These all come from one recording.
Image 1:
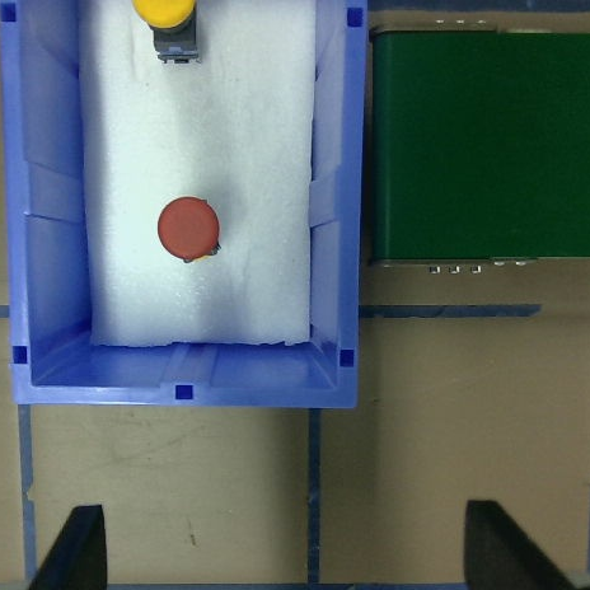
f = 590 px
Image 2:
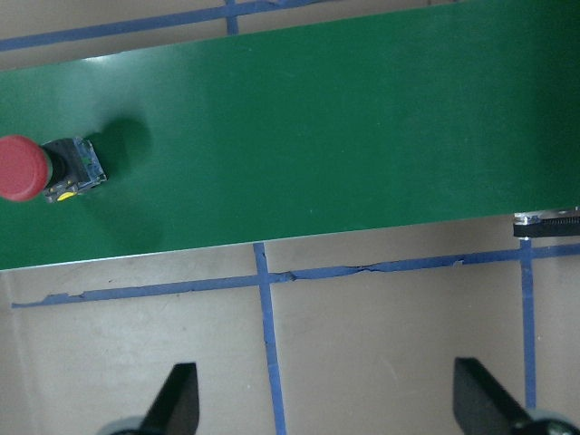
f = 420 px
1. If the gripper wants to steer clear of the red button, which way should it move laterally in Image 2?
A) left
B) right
B
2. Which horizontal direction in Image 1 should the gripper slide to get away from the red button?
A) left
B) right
B
